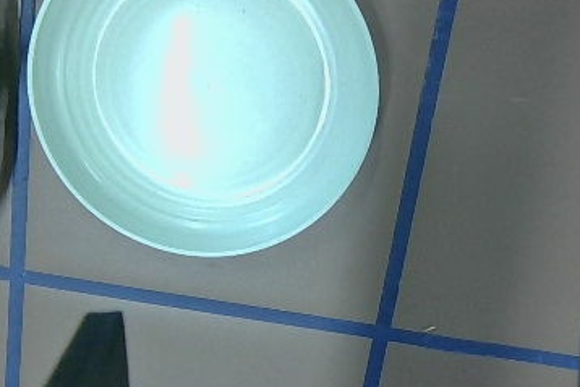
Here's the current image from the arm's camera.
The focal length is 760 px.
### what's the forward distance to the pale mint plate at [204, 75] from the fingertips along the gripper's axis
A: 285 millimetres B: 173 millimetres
A

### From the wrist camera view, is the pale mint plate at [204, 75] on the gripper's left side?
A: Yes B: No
A

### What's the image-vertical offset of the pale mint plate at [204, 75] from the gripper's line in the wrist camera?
up: 19 millimetres

